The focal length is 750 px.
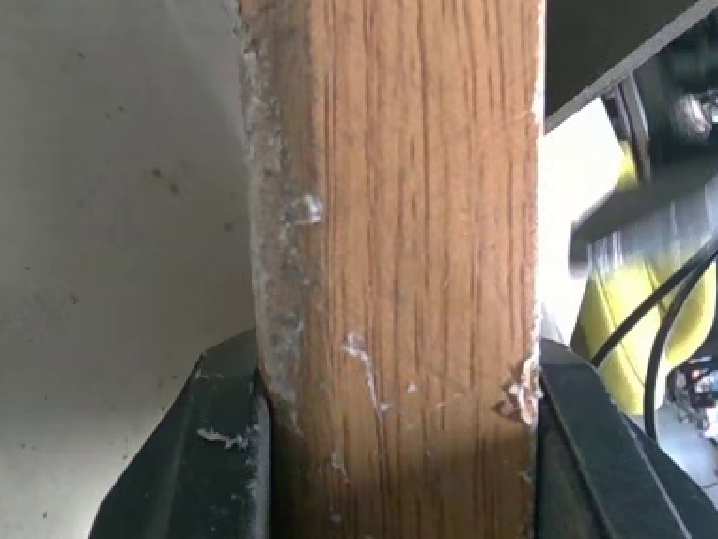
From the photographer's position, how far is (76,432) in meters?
0.105

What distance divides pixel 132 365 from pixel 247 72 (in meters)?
0.063

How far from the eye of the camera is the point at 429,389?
0.220 ft

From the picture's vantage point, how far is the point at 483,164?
0.219ft

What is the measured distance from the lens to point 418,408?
0.067 metres

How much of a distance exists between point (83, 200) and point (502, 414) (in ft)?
0.258

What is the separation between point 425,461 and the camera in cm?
6.8

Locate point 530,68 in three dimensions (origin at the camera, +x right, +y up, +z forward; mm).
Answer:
(15, 18, 67)

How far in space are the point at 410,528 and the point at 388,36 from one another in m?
0.045

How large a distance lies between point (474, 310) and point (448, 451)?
0.013 metres

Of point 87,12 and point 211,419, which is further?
point 87,12

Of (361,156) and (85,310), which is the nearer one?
(361,156)

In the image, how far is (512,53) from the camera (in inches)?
2.64

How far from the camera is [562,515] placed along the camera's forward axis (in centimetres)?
6.5

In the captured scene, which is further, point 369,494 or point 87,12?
point 87,12

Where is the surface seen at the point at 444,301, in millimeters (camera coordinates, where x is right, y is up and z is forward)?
(8, -3, 67)

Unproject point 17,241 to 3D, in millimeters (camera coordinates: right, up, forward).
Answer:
(-49, 4, 105)

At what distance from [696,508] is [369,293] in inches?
1.31

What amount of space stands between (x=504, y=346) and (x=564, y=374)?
0.014 meters

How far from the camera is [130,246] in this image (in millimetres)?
122

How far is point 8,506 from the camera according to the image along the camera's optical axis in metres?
0.094
